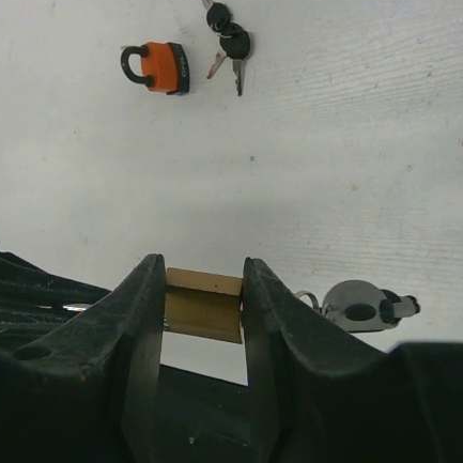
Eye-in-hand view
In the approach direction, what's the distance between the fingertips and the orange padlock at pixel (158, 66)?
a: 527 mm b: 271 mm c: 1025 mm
b
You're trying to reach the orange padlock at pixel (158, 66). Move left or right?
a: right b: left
b
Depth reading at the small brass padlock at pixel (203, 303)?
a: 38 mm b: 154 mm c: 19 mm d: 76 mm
b
